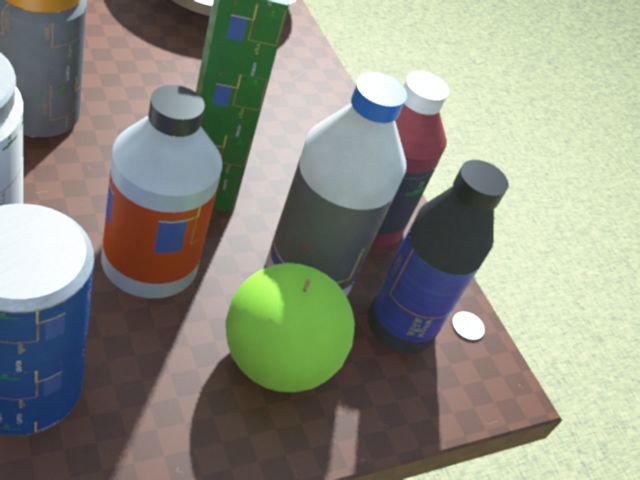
[request] From the camera, how far is the bottle at pixel (344, 184)?
[reply] about 47.1 cm
[request] From the camera, how far is the coin at pixel (468, 326)?
[reply] about 57.7 cm
[request] From the camera, how far is pixel (393, 237)?
[reply] about 60.9 cm
[request] From the camera, how far is pixel (377, 447)?
[reply] about 49.2 cm
[request] From the camera, how far is pixel (283, 341)?
[reply] about 45.1 cm
[request] From the camera, how far is pixel (463, 102)?
[reply] about 220.1 cm
[request] Which one is more distant from the lens: pixel (18, 106) or pixel (244, 105)?
[reply] pixel (244, 105)
[request] depth from camera for pixel (375, 423)
[reply] about 50.3 cm
